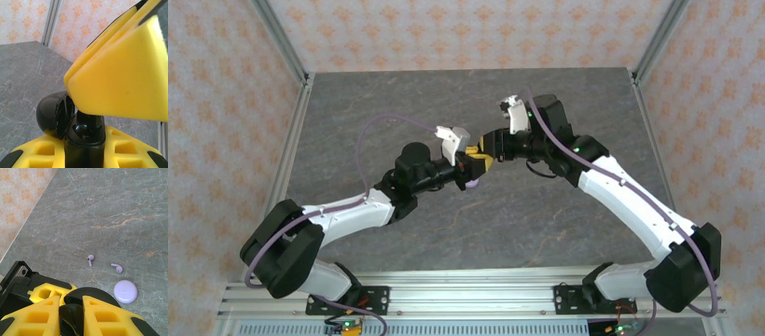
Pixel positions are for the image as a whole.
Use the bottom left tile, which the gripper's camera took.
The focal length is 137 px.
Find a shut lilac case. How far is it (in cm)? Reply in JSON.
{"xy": [125, 291], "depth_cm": 29.1}
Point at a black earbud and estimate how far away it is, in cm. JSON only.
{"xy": [72, 318], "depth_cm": 8.6}
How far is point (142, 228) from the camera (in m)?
0.346
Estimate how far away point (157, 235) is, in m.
0.320
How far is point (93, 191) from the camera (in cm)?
49.0
